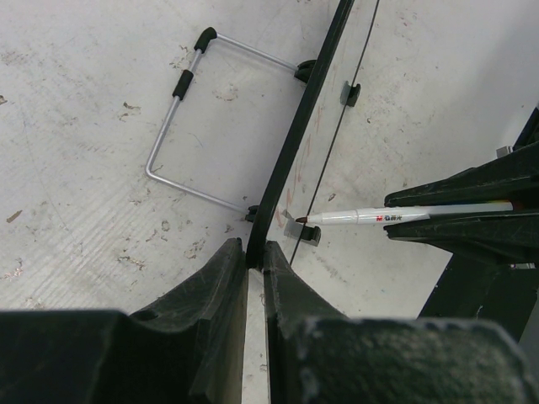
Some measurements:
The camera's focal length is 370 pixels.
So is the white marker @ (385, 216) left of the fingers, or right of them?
Right.
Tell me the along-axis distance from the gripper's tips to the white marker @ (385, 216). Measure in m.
0.05 m.
